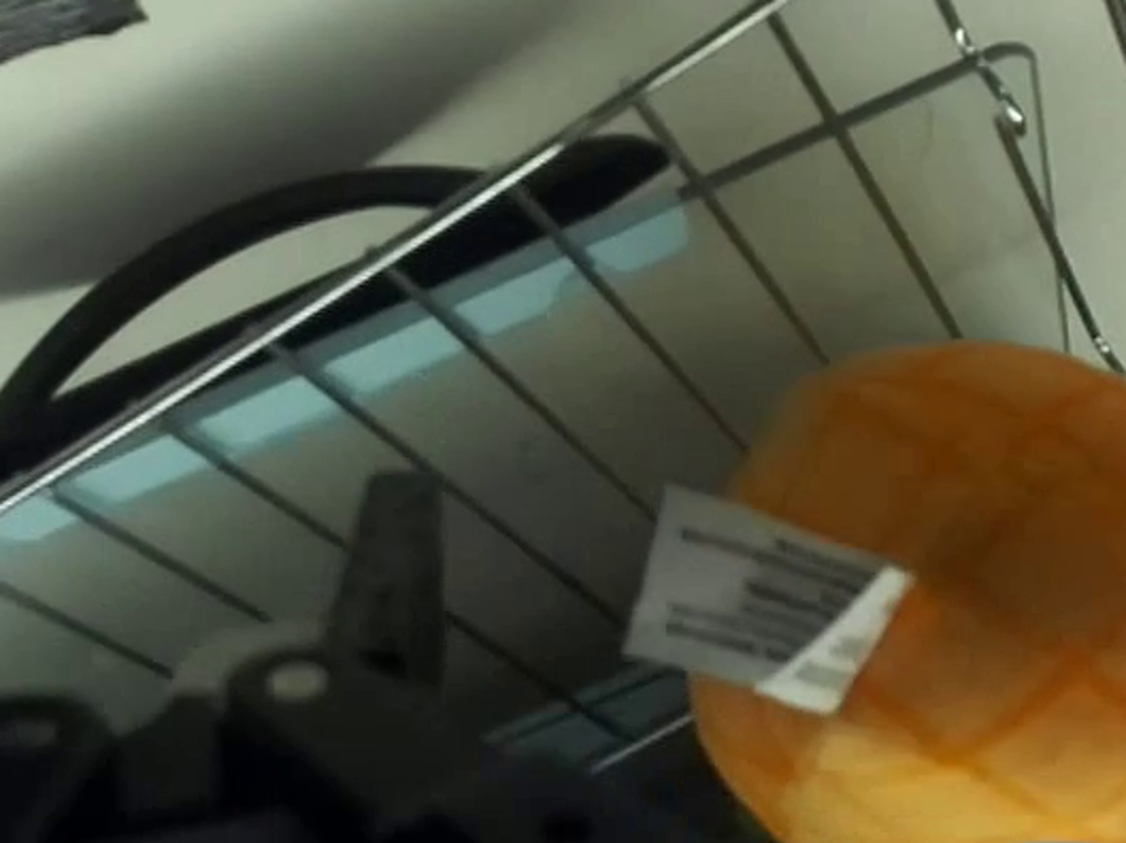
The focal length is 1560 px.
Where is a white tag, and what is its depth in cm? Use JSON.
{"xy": [769, 601], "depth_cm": 17.7}
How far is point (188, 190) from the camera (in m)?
0.260
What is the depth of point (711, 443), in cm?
34.3
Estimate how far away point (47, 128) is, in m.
0.244
